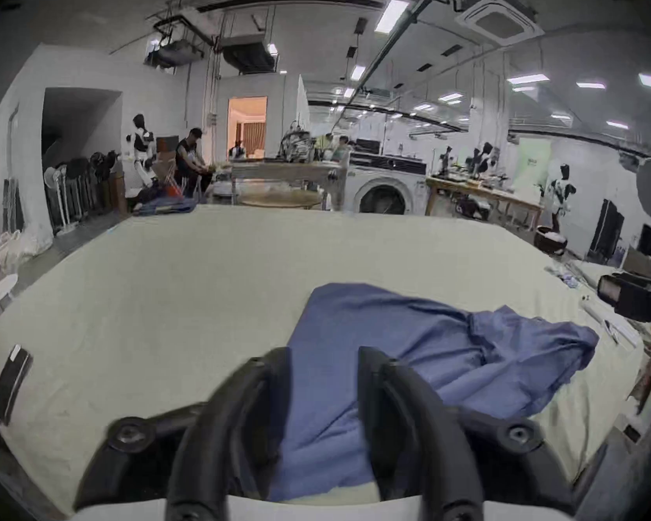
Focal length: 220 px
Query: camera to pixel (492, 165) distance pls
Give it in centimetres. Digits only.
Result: 323.0
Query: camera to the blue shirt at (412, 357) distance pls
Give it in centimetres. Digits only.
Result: 31.2
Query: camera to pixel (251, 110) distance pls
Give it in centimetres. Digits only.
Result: 518.6
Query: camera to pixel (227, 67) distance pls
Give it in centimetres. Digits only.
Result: 427.9
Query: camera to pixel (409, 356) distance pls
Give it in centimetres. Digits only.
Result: 31.3
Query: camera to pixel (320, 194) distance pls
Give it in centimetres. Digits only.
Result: 194.1
